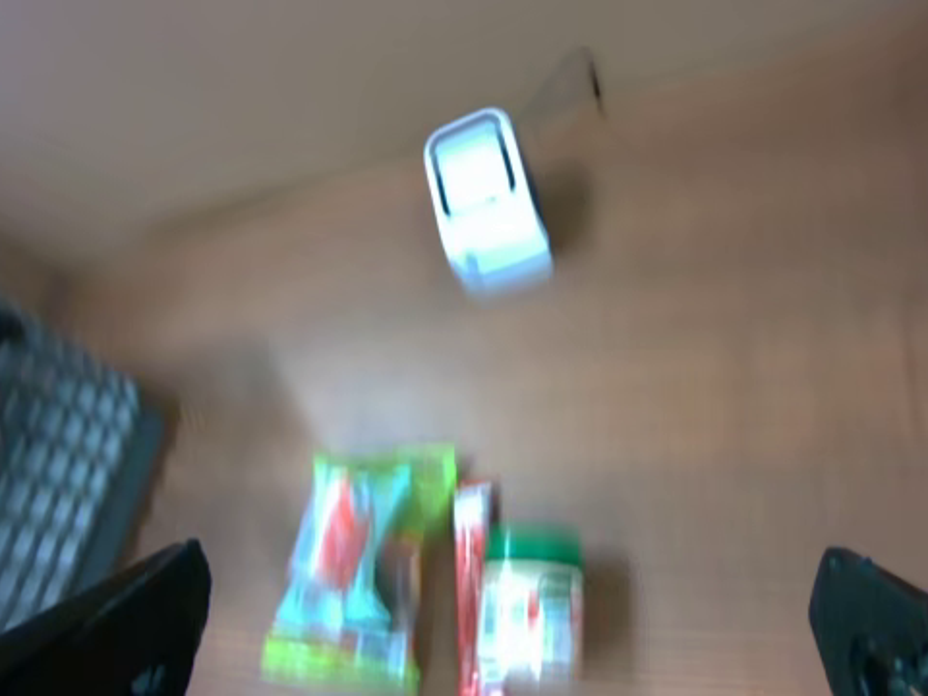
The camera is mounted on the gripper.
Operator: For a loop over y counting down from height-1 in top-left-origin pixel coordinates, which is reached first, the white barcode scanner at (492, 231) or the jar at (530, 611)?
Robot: the jar
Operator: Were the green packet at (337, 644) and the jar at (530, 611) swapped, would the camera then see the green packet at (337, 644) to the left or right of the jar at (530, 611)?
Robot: right
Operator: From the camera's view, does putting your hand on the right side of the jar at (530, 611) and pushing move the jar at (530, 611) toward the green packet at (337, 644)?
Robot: yes
